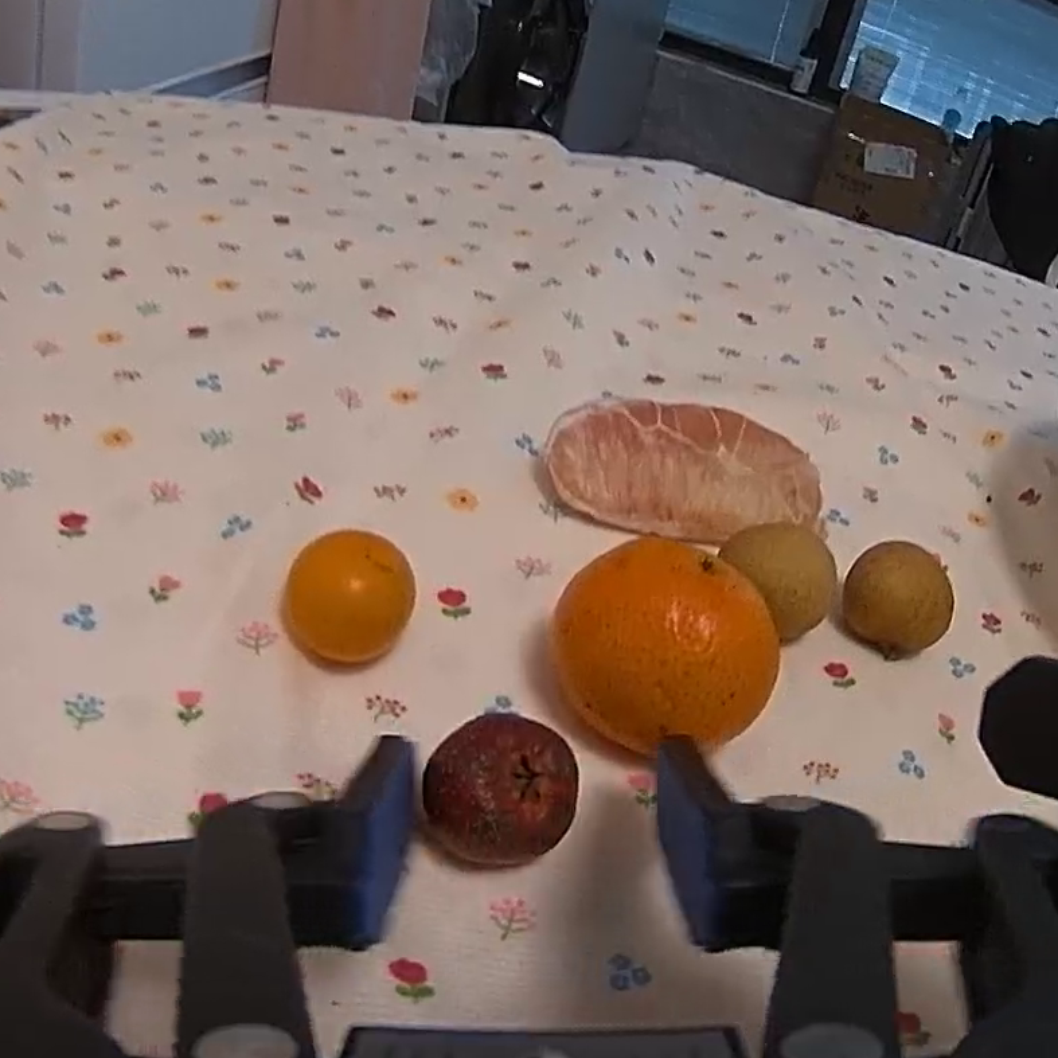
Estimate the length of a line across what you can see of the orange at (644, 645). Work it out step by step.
Physical size ≈ 4.2 cm
Endpoints: (553, 654), (776, 633)
Apparent size = √((776 − 553)² + (654 − 633)²) = 224 px
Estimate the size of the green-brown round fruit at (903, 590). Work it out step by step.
Physical size ≈ 2.6 cm
Endpoints: (870, 644), (928, 552)
Apparent size = √((928 − 870)² + (644 − 552)²) = 109 px
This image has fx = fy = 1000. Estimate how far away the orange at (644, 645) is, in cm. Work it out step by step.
Depth = focal length × physical size / apparent size = 1000 × 4.2 / 224 = 18.8 cm
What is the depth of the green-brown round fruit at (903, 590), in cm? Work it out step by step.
Depth = focal length × physical size / apparent size = 1000 × 2.6 / 109 = 23.9 cm
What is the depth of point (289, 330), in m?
0.280
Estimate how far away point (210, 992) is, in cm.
6.6
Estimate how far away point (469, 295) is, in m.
0.324
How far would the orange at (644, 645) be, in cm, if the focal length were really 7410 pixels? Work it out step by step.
Depth = focal length × physical size / apparent size = 7410 × 4.2 / 224 = 138.9 cm
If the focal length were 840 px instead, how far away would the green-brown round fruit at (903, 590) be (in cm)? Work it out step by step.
Depth = focal length × physical size / apparent size = 840 × 2.6 / 109 = 20.0 cm
